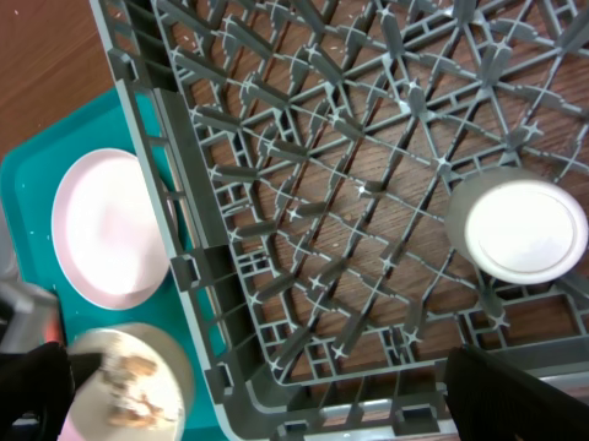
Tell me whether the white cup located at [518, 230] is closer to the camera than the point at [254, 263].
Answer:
yep
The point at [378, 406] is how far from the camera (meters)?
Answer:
approx. 0.310 m
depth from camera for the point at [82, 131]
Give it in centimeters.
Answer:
approx. 47.0 cm
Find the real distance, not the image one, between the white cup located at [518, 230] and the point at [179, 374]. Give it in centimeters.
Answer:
approx. 27.0 cm
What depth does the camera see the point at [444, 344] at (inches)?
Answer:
approx. 13.6 in
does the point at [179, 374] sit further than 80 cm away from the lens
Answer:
nope
